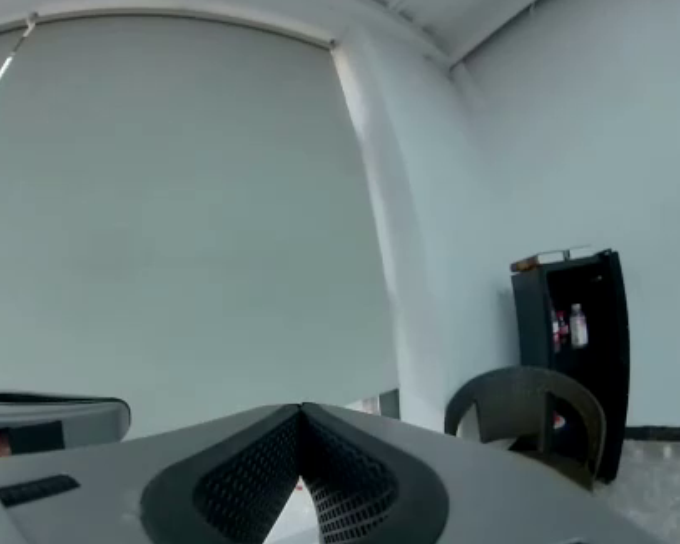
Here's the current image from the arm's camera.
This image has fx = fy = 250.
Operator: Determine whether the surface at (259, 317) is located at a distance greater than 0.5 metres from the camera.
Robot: Yes.
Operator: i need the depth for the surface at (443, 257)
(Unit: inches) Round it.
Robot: 43 inches.
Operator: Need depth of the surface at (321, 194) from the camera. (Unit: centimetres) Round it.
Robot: 105 centimetres.
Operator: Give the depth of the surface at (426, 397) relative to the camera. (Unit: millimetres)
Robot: 966 millimetres.
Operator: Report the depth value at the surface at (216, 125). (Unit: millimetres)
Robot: 856 millimetres.
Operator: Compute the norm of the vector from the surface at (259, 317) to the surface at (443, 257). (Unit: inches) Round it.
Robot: 32 inches.
